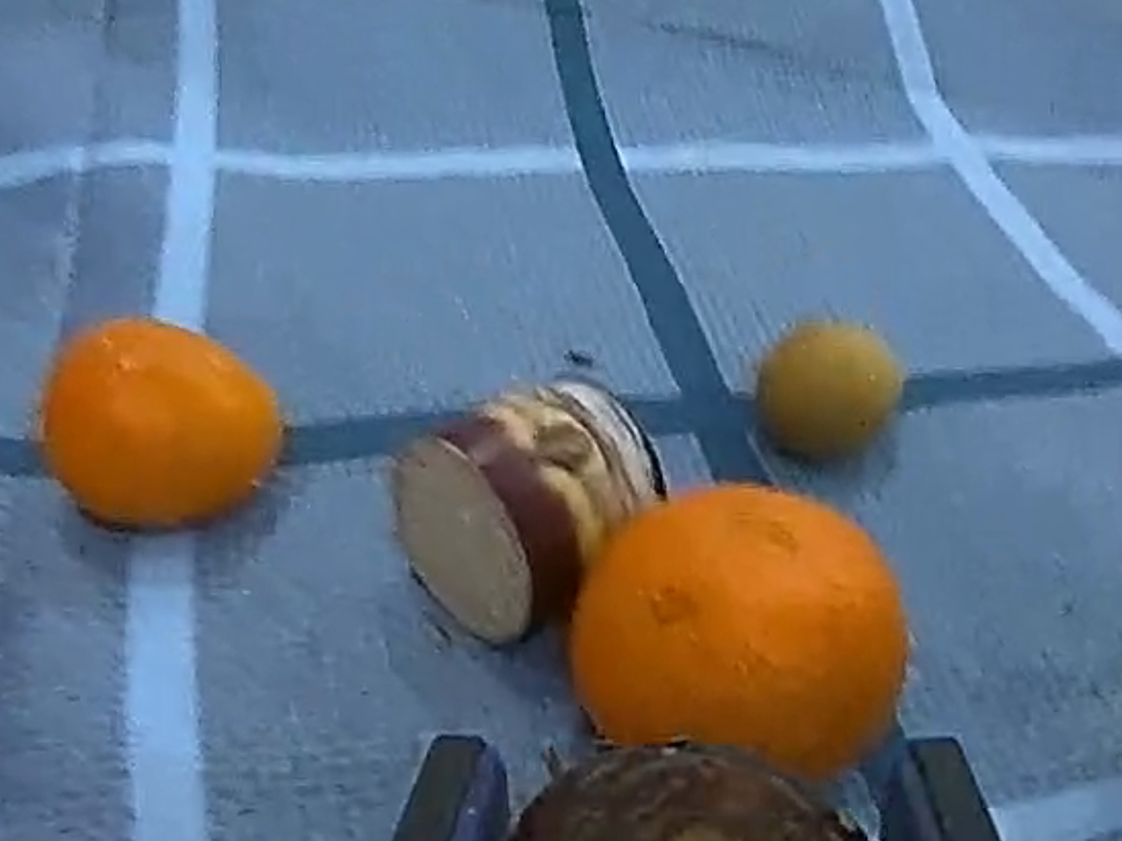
Sorting the smaller orange near 161,421 and the big orange near 739,632 by pixel row counted from the top, smallest first, which ends up first in the list: the big orange near 739,632 or the smaller orange near 161,421?
The smaller orange
To nest the big orange near 739,632 onto the smaller orange near 161,421, which horizontal direction must the big orange near 739,632 move as the camera sees it: right or left?
Left
If I add a logo on one half, which half keeps it off the big orange near 739,632, left or right?
Left
Once the picture is rotated 180 degrees, which would have the smaller top-origin y pixel value, the big orange near 739,632 or the smaller orange near 161,421?
The big orange
